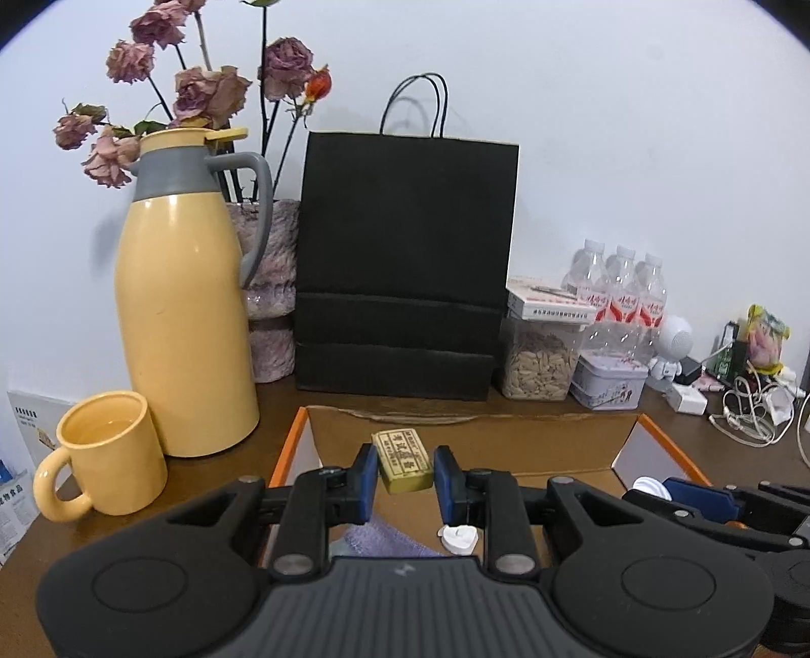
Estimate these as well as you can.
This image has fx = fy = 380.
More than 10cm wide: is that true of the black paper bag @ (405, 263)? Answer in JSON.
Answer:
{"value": true}
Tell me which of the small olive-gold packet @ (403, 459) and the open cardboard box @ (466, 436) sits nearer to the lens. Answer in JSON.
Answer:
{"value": "small olive-gold packet"}
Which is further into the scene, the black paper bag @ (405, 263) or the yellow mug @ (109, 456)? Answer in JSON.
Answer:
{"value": "black paper bag"}
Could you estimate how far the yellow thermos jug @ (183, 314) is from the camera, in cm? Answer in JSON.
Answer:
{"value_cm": 28.3}
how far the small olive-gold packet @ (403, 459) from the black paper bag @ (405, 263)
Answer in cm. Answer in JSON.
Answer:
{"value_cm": 32.3}
